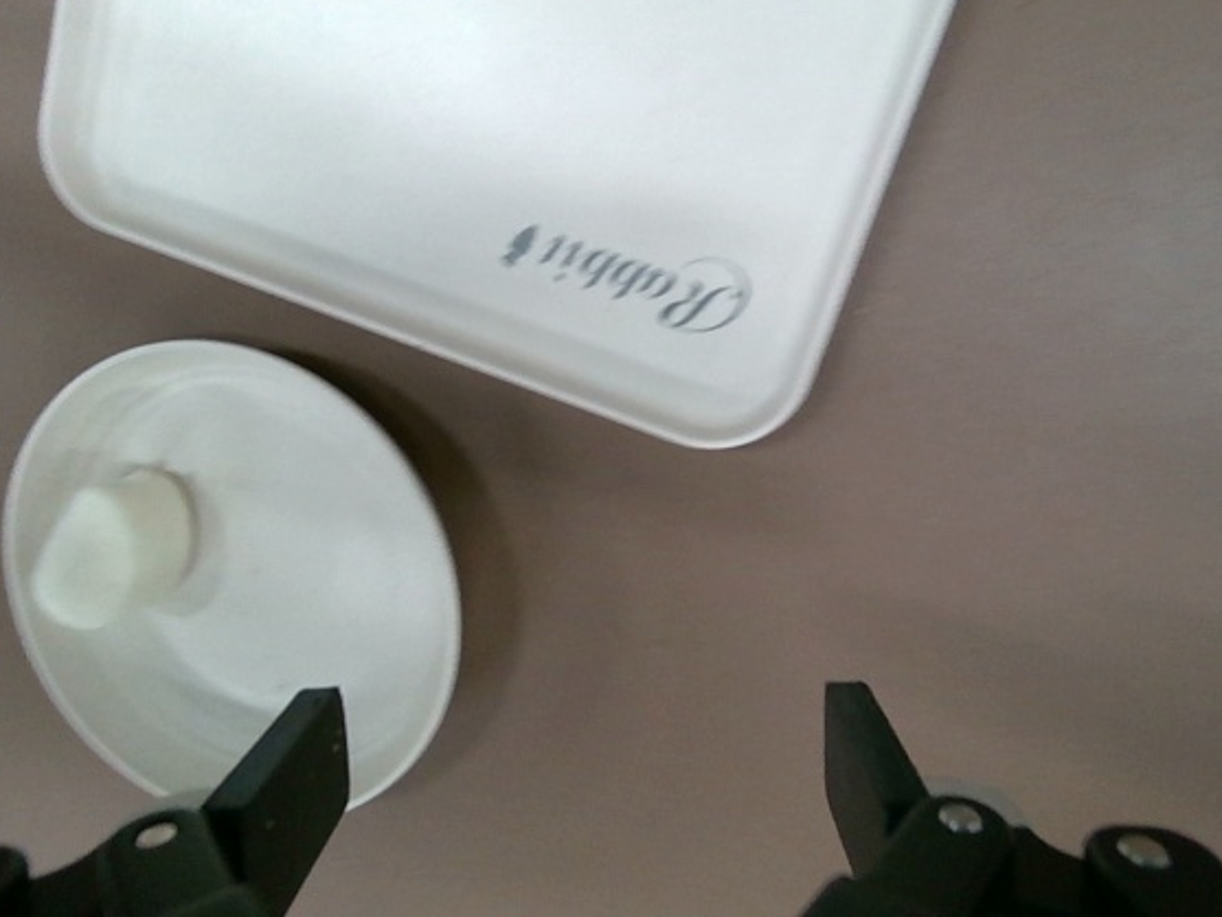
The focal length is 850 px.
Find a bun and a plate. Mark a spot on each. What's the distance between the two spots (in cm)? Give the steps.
Bun: at (115, 549), depth ≈ 31.3 cm
Plate: at (308, 523), depth ≈ 33.7 cm
Difference in the image plane ≈ 6.4 cm
Depth difference = 33.7 - 31.3 = 2.4 cm
Straight-line distance = √(difference in the image plane² + depth difference²) = √(6.4² + 2.4²) = 6.8 cm
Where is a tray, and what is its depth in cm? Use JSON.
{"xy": [527, 104], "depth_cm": 29.5}
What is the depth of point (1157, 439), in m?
0.275
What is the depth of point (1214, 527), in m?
0.275
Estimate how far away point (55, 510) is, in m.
0.340
